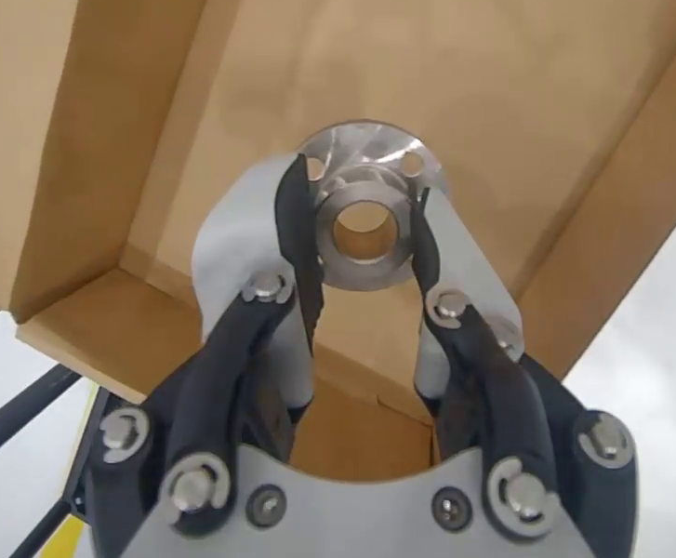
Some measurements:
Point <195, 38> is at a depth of 19.1 cm.
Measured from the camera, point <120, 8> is 14.7 cm away.
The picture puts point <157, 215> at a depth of 22.9 cm.
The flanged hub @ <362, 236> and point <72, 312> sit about 13.6 cm from each other.
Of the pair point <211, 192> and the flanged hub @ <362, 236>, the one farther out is point <211, 192>.
